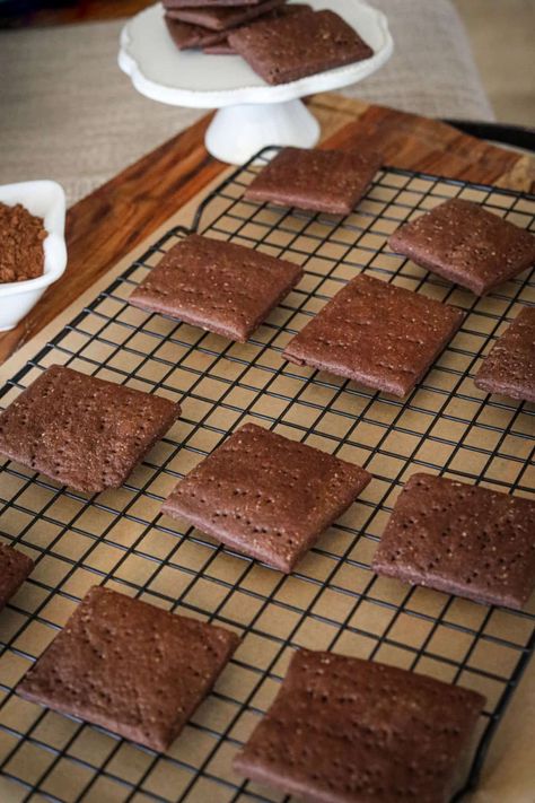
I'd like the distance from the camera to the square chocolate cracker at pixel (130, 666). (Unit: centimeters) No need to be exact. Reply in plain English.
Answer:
I'd say 64 cm.
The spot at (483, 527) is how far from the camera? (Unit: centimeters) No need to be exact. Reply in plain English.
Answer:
Maybe 67 cm.
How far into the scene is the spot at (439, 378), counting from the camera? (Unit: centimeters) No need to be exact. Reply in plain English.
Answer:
It's about 76 cm away.
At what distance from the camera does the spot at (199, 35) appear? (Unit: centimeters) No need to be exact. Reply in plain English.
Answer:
Depth: 91 cm.
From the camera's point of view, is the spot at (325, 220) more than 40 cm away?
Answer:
Yes
